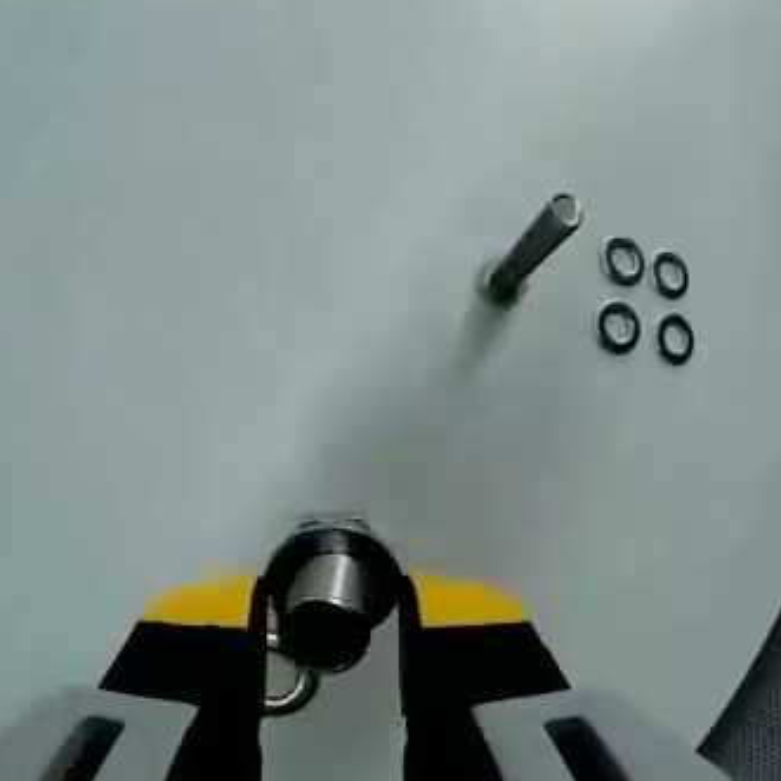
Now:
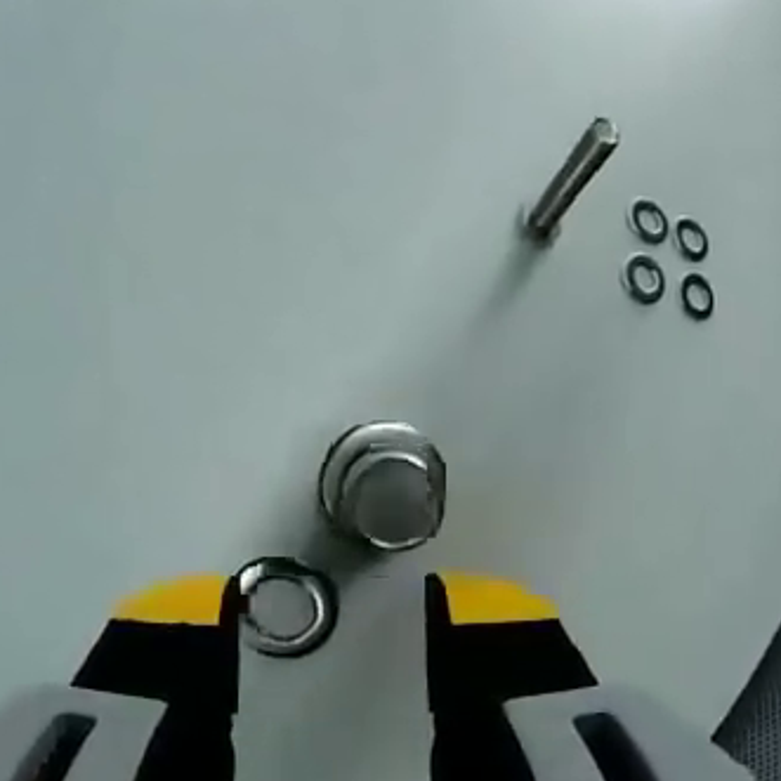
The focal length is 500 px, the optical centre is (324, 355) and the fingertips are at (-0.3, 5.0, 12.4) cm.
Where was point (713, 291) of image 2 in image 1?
[693, 330]
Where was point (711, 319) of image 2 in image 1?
[691, 362]
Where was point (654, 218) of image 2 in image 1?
[630, 256]
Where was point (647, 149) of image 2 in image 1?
[619, 181]
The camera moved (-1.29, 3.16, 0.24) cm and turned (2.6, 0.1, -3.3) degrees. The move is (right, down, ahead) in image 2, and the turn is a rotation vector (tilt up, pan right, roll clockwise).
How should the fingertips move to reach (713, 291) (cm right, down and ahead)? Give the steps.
In image 1: (693, 330)
Lens distortion: too large to triangulate
Depth by eye ≈ 15.9 cm
Right of the camera ≈ 16.0 cm
Down from the camera ≈ -2.6 cm
From the fingertips = (right, down, depth) − fingertips = (16.0, -2.6, 15.9) − (-0.3, 5.0, 12.4) = (16.3, -7.6, 3.5) cm
Between the fingers? no
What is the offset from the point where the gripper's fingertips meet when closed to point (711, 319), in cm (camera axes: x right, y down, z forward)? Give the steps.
In image 1: (691, 362)
Lens distortion: too large to triangulate
Depth by eye ≈ 15.7 cm
Right of the camera ≈ 15.6 cm
Down from the camera ≈ -1.4 cm
From the fingertips = (right, down, depth) − fingertips = (15.6, -1.4, 15.7) − (-0.3, 5.0, 12.4) = (15.9, -6.4, 3.3) cm
Between the fingers? no
